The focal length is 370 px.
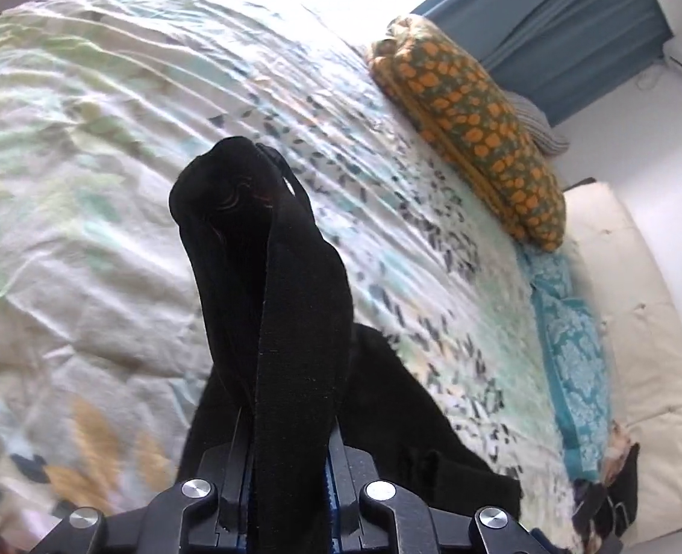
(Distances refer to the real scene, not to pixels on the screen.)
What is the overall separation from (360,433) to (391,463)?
5.1cm

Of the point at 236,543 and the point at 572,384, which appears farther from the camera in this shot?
the point at 572,384

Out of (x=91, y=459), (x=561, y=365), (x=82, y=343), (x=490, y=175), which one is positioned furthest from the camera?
(x=490, y=175)

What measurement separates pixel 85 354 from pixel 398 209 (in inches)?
21.94

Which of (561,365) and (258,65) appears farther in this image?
(561,365)

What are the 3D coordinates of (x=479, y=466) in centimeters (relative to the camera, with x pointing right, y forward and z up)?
(19.4, 42.6, -24.3)

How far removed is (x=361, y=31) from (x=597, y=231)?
1385mm

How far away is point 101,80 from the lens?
0.305m

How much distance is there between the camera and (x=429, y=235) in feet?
2.339

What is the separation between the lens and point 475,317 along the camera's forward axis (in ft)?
2.341

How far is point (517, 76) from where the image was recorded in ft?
6.844

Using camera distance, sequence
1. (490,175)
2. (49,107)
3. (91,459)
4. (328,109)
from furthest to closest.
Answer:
1. (490,175)
2. (328,109)
3. (49,107)
4. (91,459)

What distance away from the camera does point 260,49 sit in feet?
2.001

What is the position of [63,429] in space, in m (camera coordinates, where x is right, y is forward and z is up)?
(-0.156, 0.155, -0.084)

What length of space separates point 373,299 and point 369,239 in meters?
0.104

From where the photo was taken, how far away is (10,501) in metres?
0.106

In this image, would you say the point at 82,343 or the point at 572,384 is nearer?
the point at 82,343

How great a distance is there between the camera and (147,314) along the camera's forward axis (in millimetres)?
233

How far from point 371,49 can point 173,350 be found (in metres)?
1.246

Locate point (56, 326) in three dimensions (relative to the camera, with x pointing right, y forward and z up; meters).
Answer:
(-0.176, 0.181, -0.027)

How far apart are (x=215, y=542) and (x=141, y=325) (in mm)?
204

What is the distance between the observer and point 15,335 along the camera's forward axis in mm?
158

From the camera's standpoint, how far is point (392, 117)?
3.177 ft
